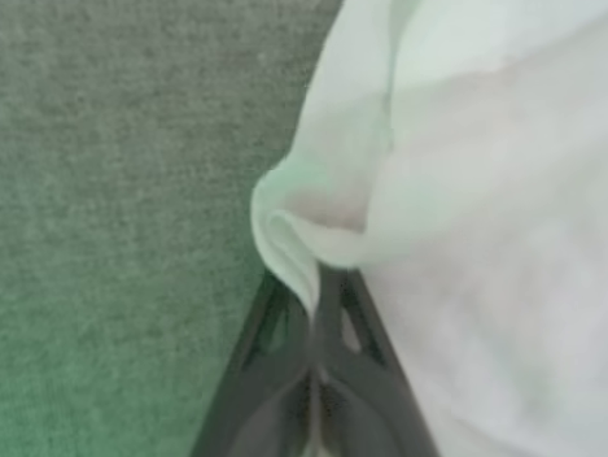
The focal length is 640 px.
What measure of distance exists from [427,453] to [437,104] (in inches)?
1.96

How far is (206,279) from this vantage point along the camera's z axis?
92 mm

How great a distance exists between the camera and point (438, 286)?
0.098m

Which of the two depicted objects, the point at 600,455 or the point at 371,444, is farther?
the point at 600,455

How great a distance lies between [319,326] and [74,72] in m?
0.046

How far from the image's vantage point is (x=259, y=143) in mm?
89

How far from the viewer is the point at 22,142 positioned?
8.5cm

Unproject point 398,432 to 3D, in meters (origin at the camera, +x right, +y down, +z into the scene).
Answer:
(0.010, 0.021, 0.067)

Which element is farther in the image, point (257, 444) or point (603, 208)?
point (603, 208)

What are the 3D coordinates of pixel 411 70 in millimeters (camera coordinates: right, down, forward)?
(16, -23, 91)

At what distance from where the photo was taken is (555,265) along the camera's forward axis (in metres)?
0.102

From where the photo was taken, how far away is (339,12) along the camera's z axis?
8.8cm

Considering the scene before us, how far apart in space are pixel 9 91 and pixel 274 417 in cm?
5.4

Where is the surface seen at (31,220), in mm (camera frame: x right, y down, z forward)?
(-36, -1, 87)

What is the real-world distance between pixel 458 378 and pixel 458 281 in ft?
0.051

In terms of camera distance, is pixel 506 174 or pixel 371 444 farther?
pixel 506 174

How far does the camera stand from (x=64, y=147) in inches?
3.38

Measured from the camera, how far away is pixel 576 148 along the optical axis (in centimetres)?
10.0

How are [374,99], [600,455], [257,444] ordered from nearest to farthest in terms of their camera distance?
1. [257,444]
2. [374,99]
3. [600,455]

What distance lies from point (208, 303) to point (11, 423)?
32mm

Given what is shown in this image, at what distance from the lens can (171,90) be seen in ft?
0.283

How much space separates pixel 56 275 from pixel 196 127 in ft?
0.090

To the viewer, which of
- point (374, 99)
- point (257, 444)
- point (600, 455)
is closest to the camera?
point (257, 444)
